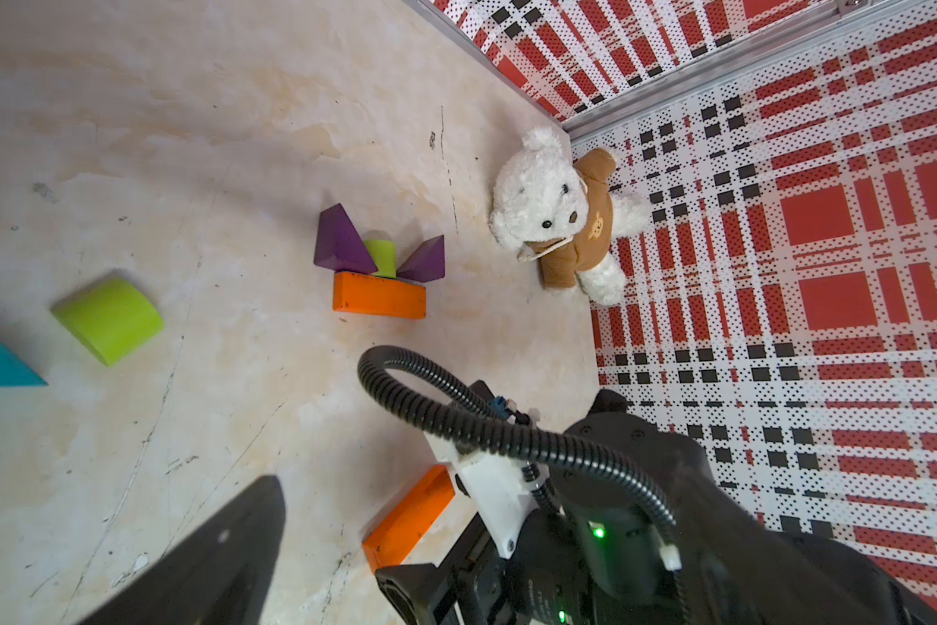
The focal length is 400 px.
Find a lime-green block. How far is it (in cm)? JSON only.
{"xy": [109, 318], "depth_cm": 20.5}
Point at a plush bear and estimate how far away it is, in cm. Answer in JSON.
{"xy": [565, 220], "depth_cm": 49.5}
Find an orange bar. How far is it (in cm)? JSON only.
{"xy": [380, 295], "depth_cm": 34.2}
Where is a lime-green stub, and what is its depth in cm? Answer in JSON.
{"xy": [382, 257], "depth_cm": 35.3}
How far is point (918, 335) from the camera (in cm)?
49.8
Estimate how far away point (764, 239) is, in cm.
61.0
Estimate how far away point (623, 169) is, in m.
0.758
